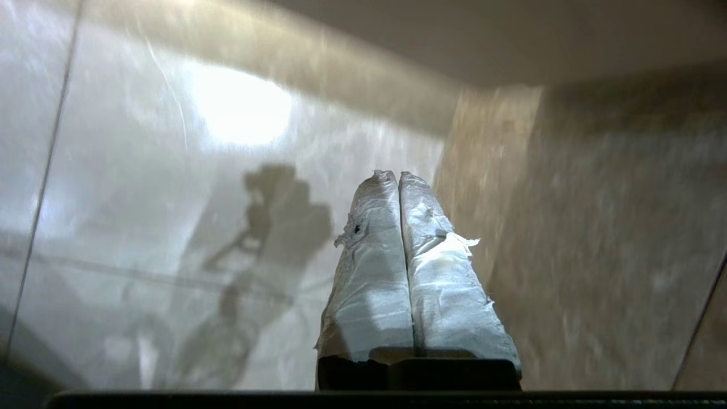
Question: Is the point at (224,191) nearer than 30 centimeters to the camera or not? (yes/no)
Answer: no

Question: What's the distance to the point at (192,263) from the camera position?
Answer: It's roughly 55.5 centimeters from the lens.

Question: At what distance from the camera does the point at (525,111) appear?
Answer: Its depth is about 46.1 centimeters.

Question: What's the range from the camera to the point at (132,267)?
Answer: Depth: 53.3 centimeters.

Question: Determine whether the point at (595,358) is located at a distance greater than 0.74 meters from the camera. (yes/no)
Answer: no

